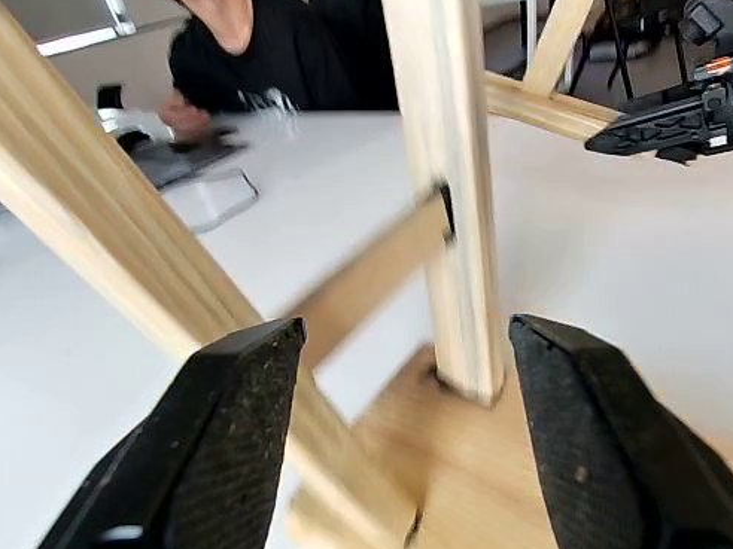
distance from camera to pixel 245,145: 90.5 centimetres
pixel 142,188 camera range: 11.1 centimetres
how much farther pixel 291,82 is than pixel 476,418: 72.9 centimetres
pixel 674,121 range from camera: 29.8 centimetres
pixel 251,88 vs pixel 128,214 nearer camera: Pixel 128,214
